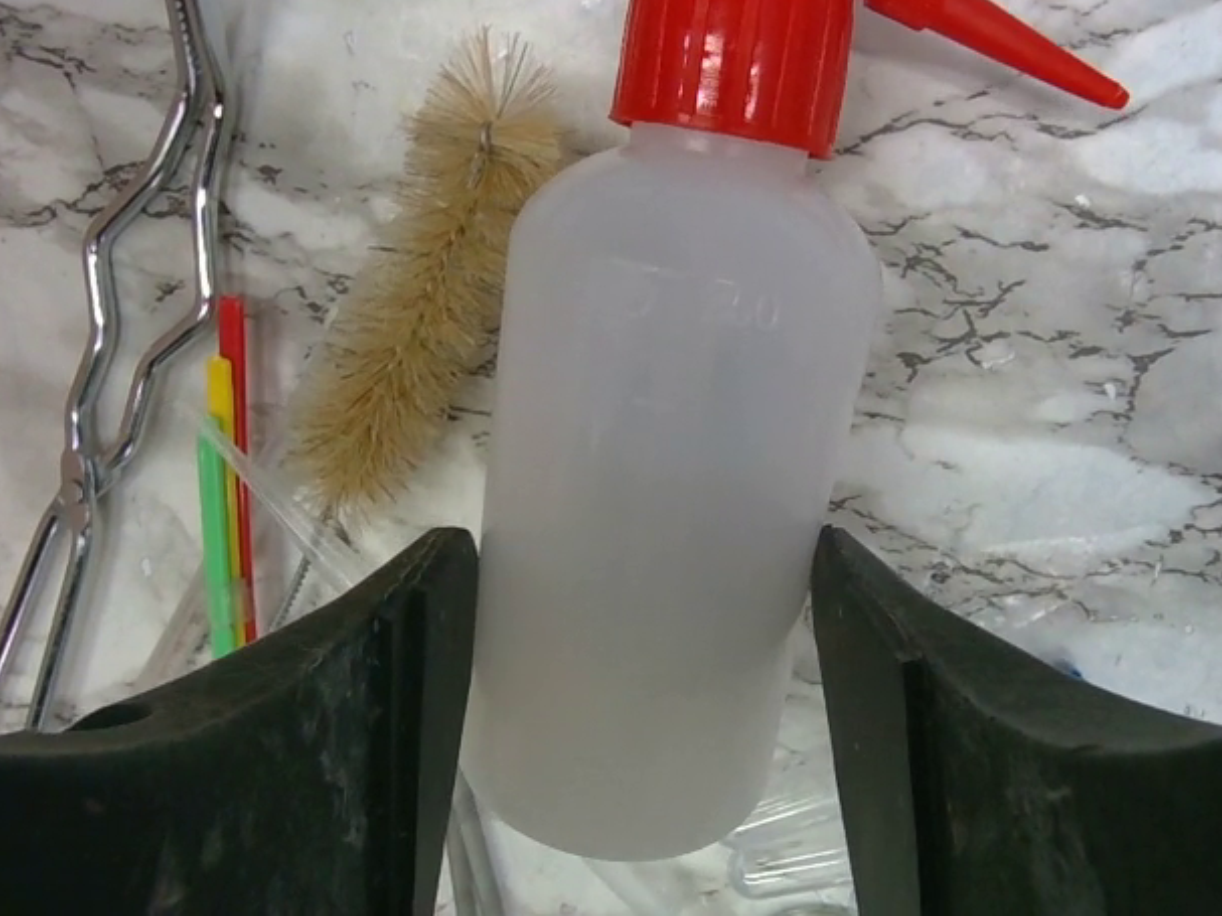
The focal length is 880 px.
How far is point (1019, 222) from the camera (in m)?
0.158
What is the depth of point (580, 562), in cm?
12.6
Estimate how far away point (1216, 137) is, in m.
0.149
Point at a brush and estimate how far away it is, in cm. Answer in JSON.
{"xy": [411, 331], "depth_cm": 17.0}
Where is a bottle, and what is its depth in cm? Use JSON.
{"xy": [691, 272], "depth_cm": 11.6}
